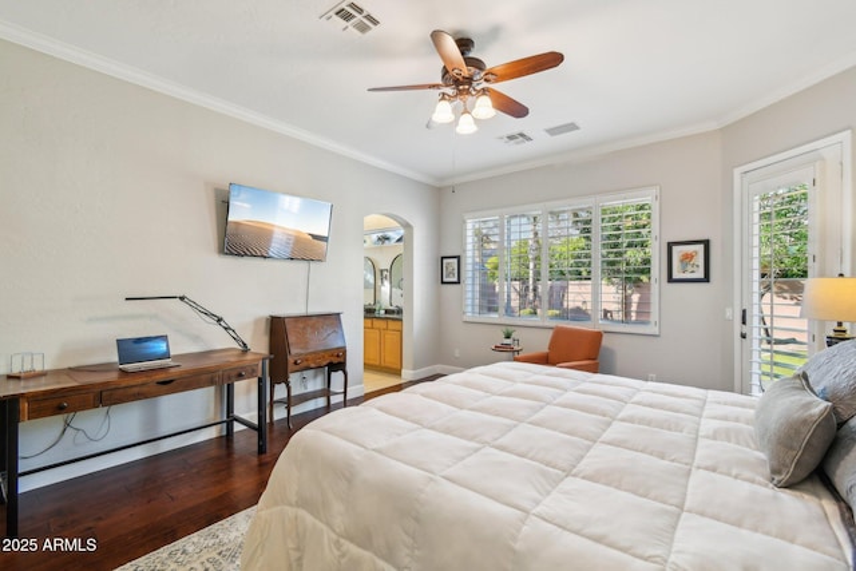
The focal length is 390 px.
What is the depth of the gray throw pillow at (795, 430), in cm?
114.8
